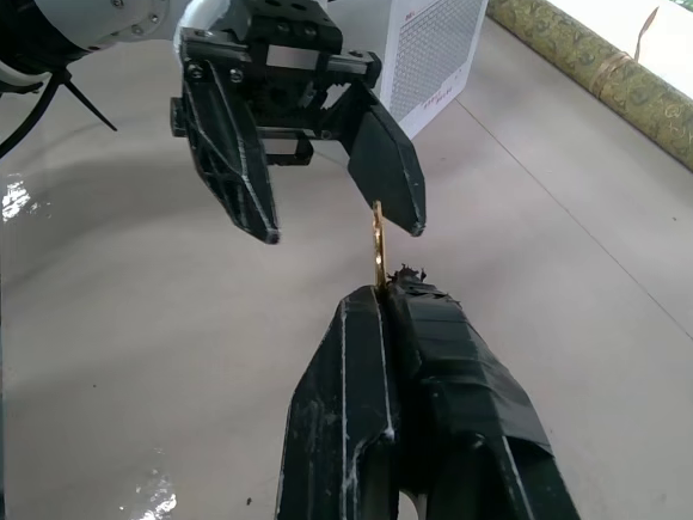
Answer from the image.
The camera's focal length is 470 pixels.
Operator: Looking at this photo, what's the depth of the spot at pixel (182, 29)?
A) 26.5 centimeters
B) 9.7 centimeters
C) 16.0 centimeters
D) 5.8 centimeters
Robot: C
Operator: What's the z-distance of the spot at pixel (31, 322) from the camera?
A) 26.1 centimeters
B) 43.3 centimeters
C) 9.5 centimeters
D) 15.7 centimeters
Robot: A
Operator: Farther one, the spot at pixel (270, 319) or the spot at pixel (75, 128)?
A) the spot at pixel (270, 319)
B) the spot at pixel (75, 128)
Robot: B
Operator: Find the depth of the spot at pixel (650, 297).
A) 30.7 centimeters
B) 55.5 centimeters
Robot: A
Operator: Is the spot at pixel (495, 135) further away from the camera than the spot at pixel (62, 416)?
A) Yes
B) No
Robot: A
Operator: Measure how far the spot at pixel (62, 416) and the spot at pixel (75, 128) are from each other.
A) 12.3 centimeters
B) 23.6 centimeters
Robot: B
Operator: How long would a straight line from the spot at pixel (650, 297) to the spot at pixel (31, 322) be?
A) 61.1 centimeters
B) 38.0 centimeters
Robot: B
